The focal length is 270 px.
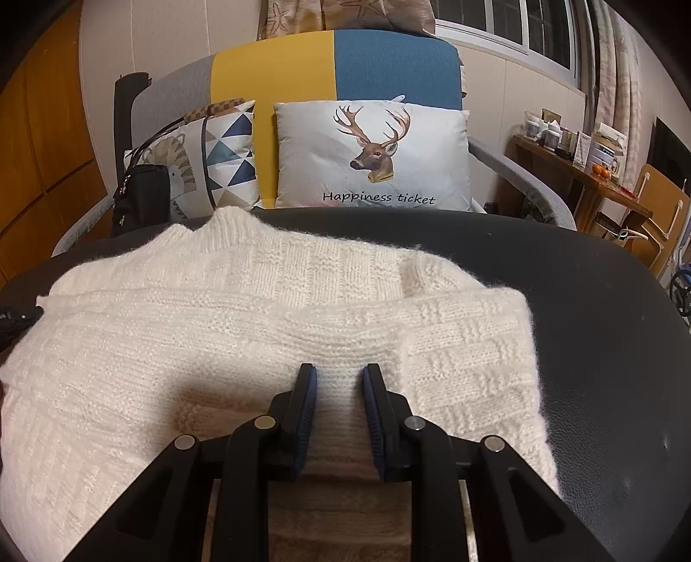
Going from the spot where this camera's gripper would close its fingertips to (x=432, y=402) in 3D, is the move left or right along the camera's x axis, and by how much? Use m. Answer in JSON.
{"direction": "right", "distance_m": 0.041}

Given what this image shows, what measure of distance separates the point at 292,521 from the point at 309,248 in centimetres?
16.3

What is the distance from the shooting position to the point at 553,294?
173 mm

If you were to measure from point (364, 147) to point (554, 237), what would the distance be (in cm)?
45.4

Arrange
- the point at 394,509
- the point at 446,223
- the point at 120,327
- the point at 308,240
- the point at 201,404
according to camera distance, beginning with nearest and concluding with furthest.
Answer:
1. the point at 394,509
2. the point at 201,404
3. the point at 120,327
4. the point at 308,240
5. the point at 446,223

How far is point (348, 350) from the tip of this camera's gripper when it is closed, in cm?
1.3

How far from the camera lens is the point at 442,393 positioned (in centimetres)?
11.3

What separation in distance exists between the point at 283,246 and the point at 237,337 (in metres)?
0.080

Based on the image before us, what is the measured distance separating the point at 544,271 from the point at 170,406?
0.299 meters

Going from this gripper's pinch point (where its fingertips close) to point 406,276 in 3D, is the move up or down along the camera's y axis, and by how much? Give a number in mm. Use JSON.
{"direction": "up", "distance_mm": 54}

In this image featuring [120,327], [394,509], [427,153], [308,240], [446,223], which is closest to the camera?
[394,509]

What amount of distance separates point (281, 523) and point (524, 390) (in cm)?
12.4

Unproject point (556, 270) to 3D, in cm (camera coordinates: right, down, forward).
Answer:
(21.1, -3.1, 19.4)

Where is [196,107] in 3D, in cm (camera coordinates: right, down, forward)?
(-43.3, -58.7, 55.1)

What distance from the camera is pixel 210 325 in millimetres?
136

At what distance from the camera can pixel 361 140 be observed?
0.529 metres

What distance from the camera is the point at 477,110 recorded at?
75.7 cm

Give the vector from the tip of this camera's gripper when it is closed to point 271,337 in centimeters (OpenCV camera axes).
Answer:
(-3.7, -1.8, 0.5)

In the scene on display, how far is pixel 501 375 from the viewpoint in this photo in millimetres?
112

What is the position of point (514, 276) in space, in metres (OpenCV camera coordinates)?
(0.146, -0.022, 0.188)

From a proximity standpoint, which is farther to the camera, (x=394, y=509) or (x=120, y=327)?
(x=120, y=327)

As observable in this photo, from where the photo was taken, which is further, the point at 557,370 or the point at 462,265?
the point at 462,265

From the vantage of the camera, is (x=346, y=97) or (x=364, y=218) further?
(x=346, y=97)

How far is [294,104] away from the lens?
52.8cm

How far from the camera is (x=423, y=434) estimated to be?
7.1 centimetres

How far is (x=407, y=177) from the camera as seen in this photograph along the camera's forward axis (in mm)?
564

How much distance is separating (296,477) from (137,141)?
106.2cm
